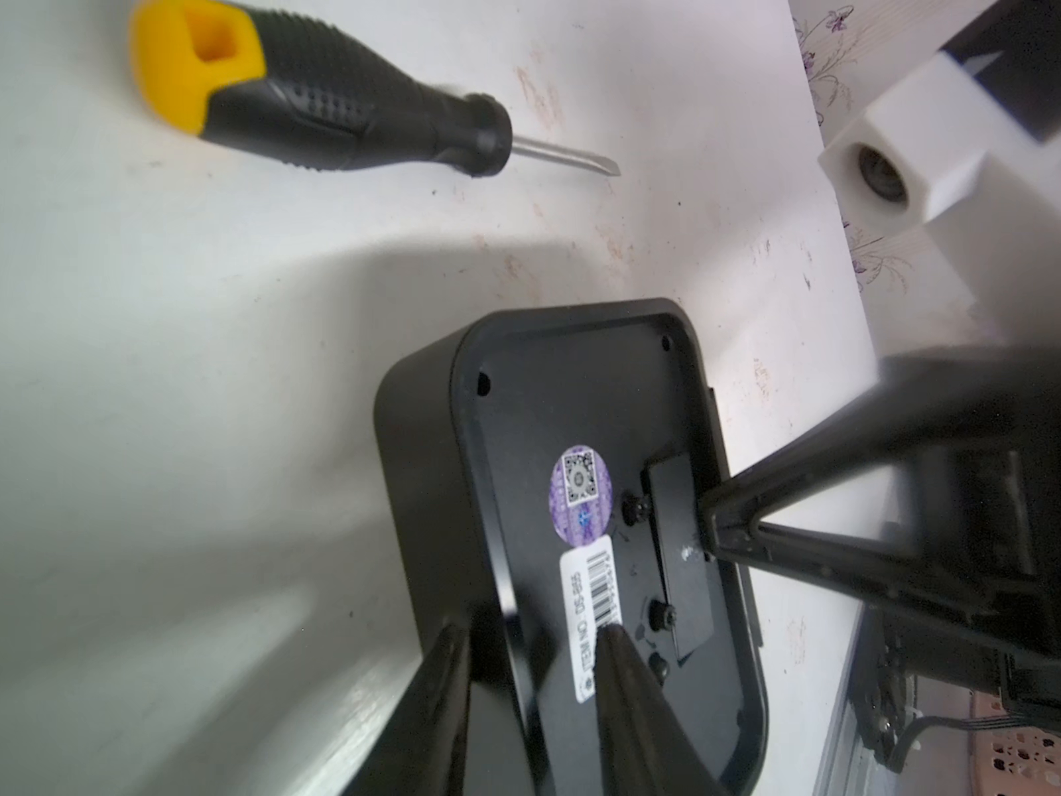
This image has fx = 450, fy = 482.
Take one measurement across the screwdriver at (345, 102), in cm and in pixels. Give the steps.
Real size ≈ 13.1 cm
Edge pixels: (130, 43), (569, 165)
Size in the image = √((569 - 130)² + (165 - 43)²) = 456 px
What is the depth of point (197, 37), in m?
0.08
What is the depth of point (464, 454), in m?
0.08
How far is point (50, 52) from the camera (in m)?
0.08
